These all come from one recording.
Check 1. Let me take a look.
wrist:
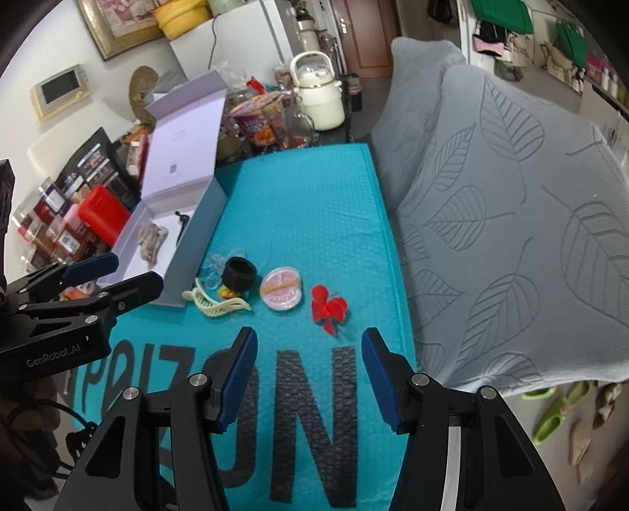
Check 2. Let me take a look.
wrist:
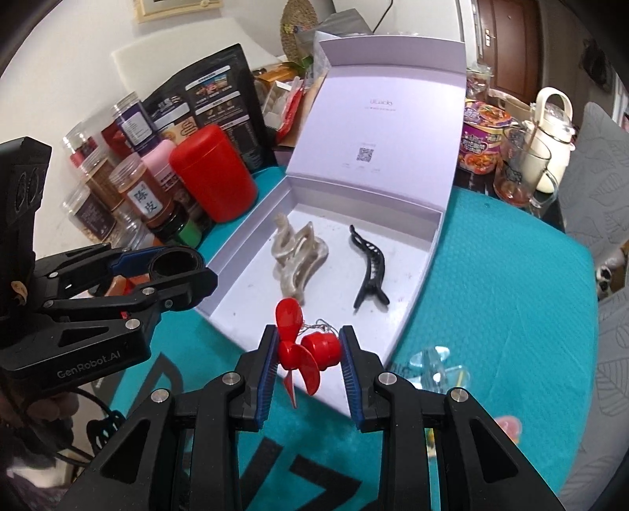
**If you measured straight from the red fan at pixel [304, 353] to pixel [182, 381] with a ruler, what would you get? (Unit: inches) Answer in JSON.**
{"value_in": 10.0}

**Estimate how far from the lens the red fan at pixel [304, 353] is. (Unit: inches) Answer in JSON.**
{"value_in": 3.8}

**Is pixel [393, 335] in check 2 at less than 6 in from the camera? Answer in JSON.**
{"value": false}

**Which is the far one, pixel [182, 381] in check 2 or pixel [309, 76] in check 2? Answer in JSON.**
{"value": "pixel [309, 76] in check 2"}

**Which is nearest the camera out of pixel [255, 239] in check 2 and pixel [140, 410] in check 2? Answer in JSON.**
{"value": "pixel [140, 410] in check 2"}

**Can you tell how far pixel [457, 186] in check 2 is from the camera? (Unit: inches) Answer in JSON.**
{"value_in": 13.0}

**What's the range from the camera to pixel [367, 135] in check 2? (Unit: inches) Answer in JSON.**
{"value_in": 10.6}

